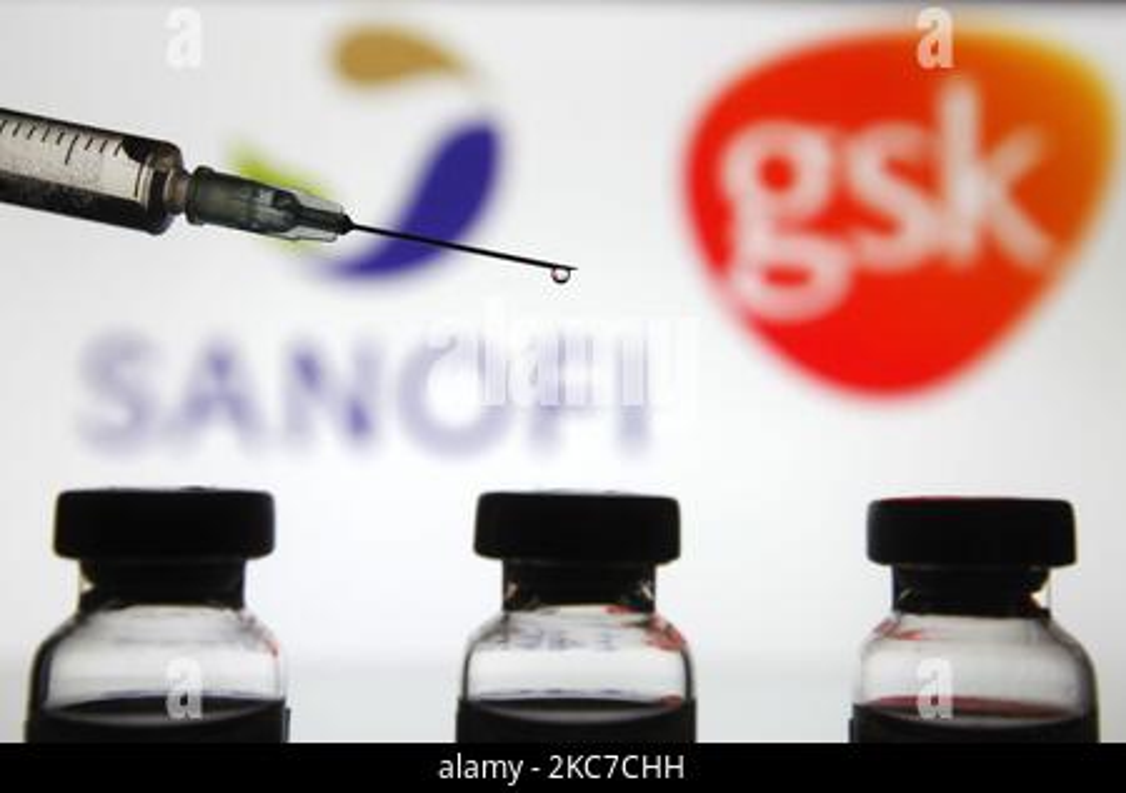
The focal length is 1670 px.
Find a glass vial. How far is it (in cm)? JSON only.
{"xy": [161, 624], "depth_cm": 14.7}
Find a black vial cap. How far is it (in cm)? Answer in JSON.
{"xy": [163, 526], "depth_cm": 13.7}
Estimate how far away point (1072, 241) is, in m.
0.220
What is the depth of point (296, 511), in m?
0.210
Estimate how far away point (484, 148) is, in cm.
21.7
